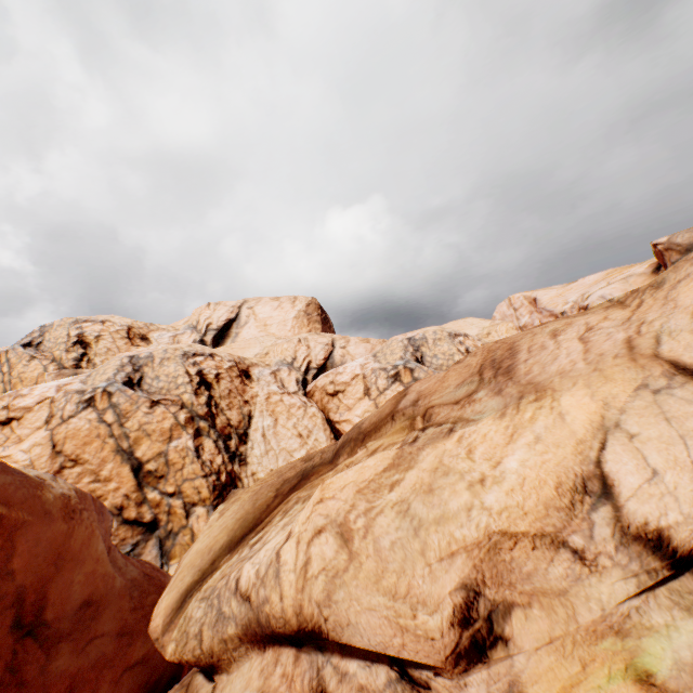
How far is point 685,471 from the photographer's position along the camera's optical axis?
4352 millimetres

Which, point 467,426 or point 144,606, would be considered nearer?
point 467,426

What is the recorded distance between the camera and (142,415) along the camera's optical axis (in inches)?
1078

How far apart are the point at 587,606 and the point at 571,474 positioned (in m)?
1.49

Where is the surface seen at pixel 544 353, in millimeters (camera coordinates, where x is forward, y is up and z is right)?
(7434, -151, 4239)

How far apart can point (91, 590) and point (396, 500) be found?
9232 mm

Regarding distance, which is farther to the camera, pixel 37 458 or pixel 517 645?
pixel 37 458

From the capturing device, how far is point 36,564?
776 centimetres

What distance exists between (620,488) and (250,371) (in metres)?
35.9

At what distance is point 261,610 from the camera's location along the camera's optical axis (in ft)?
17.2

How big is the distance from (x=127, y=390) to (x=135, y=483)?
7.23m

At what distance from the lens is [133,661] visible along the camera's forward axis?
366 inches

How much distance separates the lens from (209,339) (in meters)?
73.4

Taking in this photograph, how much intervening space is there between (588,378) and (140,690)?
1334 centimetres

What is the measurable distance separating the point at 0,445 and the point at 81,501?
23981 millimetres

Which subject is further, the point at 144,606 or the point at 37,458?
the point at 37,458

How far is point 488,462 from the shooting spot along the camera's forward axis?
4.72 m

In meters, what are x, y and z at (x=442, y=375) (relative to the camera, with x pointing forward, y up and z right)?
(9.45, -0.78, 2.61)

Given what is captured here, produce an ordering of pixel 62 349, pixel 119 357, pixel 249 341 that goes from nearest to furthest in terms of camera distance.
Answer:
pixel 119 357
pixel 249 341
pixel 62 349

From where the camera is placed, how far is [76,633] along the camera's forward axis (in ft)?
26.8

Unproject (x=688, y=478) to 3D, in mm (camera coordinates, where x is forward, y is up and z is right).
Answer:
(4320, -1640, 4260)

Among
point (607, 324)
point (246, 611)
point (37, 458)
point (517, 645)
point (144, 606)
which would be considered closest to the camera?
point (517, 645)

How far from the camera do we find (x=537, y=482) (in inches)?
176
